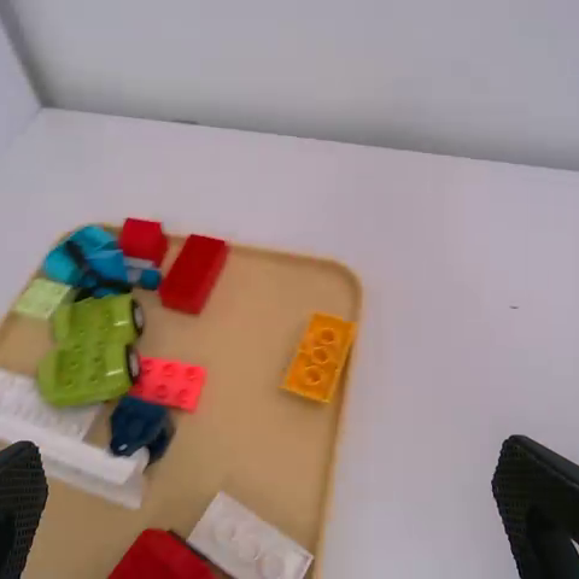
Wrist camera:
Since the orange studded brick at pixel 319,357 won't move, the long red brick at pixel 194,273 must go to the right in the image to meet it.
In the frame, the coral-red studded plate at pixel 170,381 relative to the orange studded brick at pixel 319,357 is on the left.
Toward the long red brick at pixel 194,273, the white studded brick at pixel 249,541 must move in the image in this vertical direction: up.
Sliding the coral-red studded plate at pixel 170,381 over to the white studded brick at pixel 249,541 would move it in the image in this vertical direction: down.
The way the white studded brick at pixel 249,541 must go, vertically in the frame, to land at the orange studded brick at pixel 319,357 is up.
